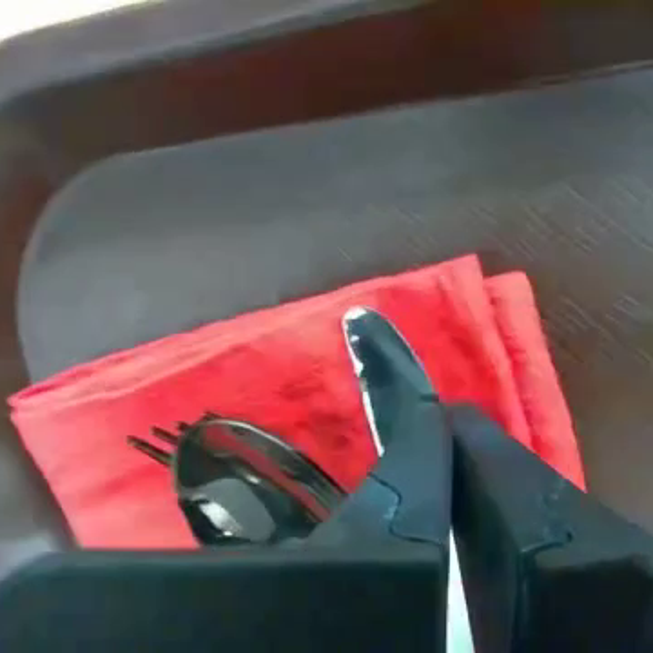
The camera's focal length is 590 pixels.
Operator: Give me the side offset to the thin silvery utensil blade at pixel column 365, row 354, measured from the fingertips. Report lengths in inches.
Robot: 0.6 inches left.
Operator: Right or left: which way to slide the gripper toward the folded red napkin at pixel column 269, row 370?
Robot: Left.
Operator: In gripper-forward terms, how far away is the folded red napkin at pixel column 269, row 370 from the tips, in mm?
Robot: 9 millimeters.
